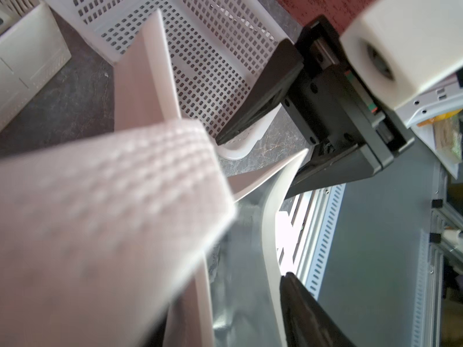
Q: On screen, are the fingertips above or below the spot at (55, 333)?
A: Above.
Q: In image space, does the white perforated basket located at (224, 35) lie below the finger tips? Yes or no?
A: No.
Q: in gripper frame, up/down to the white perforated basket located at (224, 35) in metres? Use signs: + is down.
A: -0.141
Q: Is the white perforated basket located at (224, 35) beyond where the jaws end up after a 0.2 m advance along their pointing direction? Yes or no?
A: Yes.
